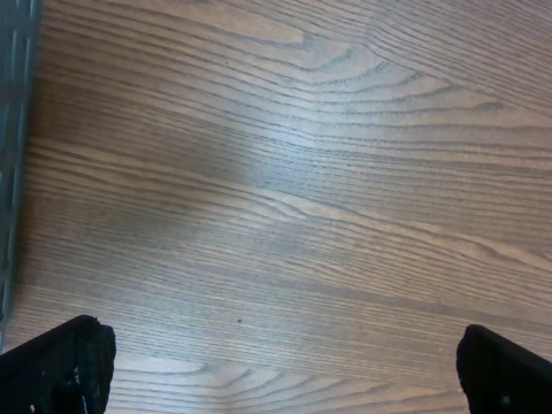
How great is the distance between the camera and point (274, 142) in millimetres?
292

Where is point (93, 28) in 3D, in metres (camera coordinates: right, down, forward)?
(-0.124, -0.121, 0.254)

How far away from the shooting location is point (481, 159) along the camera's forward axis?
1.072 ft

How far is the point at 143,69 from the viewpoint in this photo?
26.5 centimetres

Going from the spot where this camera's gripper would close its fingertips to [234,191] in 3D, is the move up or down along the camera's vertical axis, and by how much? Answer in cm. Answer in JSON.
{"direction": "up", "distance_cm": 4.6}

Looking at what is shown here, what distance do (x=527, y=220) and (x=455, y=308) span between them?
10.9cm

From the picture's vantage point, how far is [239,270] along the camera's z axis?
312mm

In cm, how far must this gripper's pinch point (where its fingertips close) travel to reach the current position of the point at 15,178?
20.9

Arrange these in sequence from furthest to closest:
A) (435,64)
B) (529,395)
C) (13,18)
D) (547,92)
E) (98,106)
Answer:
(547,92), (435,64), (98,106), (13,18), (529,395)

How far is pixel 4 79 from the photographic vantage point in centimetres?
18.5

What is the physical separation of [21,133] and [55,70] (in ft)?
0.19

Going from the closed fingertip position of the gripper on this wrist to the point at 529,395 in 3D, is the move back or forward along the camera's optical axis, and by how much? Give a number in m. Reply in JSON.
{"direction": "back", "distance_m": 0.026}

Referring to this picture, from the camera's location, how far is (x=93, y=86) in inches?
10.32

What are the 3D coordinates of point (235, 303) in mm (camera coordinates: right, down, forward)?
(-35, 82, 318)

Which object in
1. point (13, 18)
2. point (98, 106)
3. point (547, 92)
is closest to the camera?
point (13, 18)

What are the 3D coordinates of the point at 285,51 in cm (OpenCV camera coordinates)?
(0.7, -11.6, 27.8)

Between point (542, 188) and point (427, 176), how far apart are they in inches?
4.81

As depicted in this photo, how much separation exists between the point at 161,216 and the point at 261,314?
0.12 m

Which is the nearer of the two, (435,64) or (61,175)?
(61,175)

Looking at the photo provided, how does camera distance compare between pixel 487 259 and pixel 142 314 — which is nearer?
pixel 142 314

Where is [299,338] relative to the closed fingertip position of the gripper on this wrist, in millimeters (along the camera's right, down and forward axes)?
(21, 85, 242)

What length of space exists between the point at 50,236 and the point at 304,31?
0.799 feet

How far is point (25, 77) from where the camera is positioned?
0.22 m

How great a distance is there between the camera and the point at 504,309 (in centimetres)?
37.0

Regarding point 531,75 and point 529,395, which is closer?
point 529,395

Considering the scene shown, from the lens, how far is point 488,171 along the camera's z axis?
0.33 metres

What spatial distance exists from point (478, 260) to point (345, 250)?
137 millimetres
